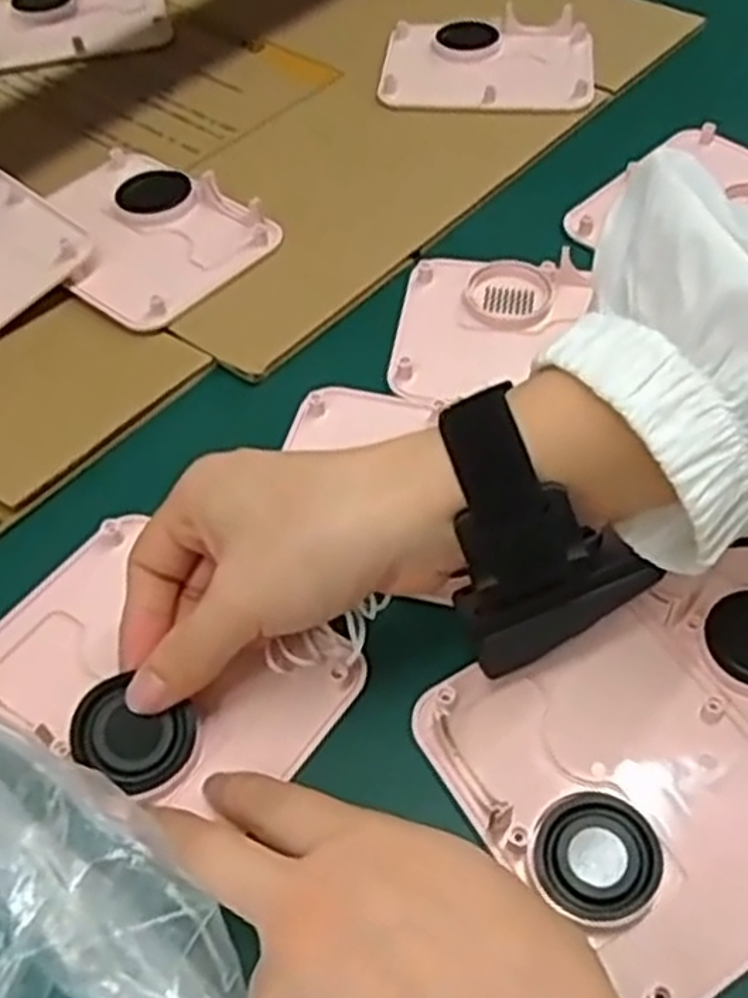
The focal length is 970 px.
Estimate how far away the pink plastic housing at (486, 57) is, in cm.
59.0
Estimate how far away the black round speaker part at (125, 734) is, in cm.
32.1
